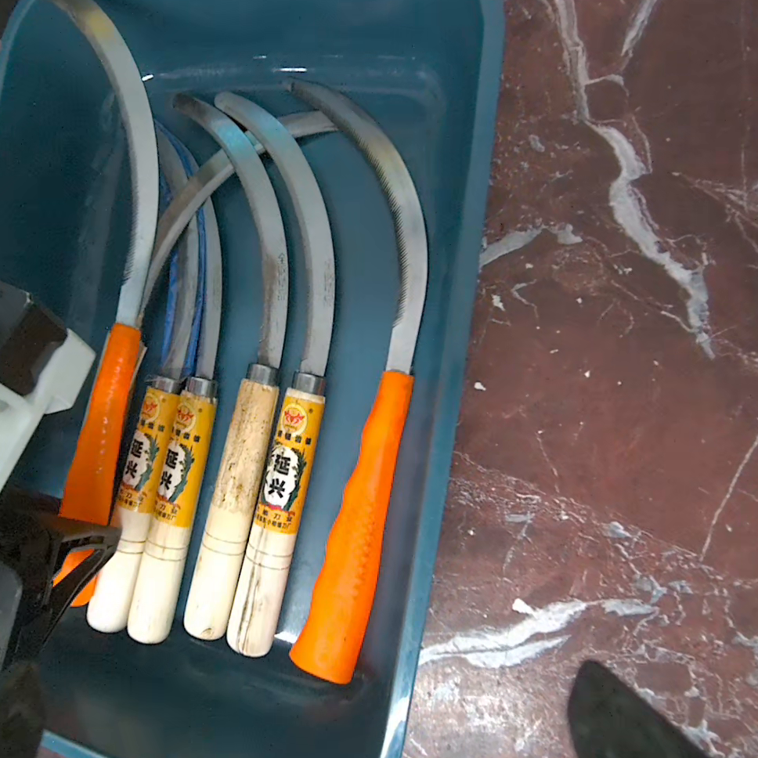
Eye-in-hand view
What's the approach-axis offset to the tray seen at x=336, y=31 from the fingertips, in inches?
10.2 inches.
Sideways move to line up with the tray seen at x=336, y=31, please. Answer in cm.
Right: 1.5 centimetres.
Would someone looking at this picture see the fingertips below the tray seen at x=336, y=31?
Yes.
